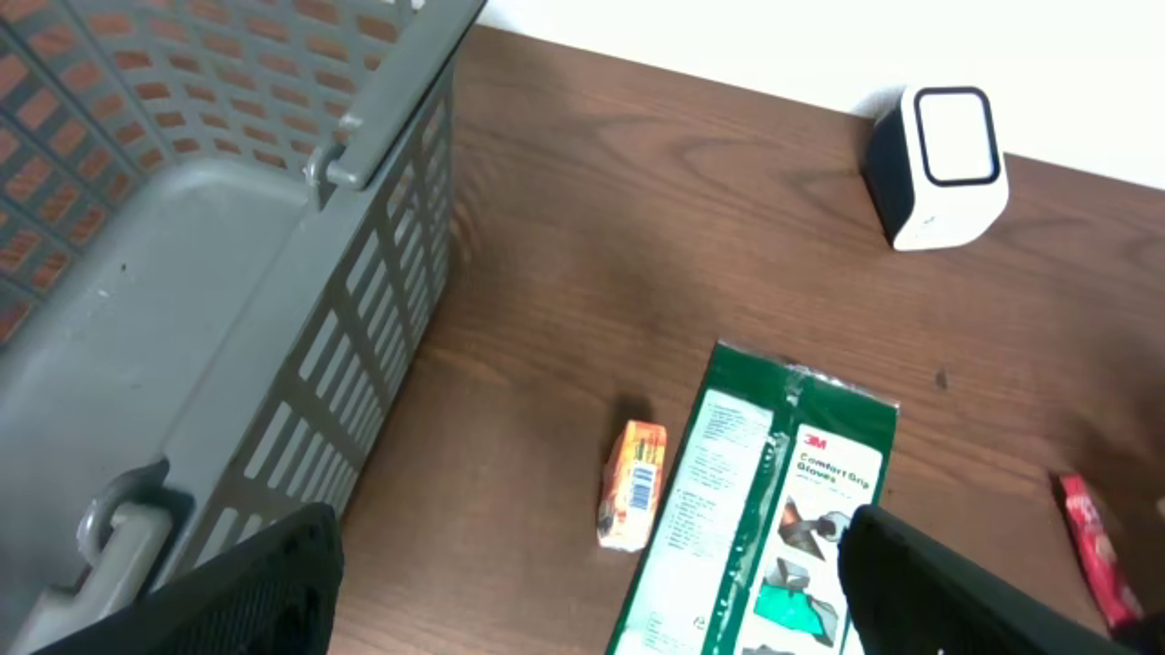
[request] What does the package located at (632,475) measure lengthwise? In mm, please. Reply in plain English.
[reply] Approximately 77 mm.
[request] Width across the package located at (632,475), please. In mm, please. Reply in plain English.
[reply] 34 mm
[request] How far away does the package located at (632,475) sit from the point where this was shot? In mm, please. Reply in plain English.
[reply] 363 mm from the camera.
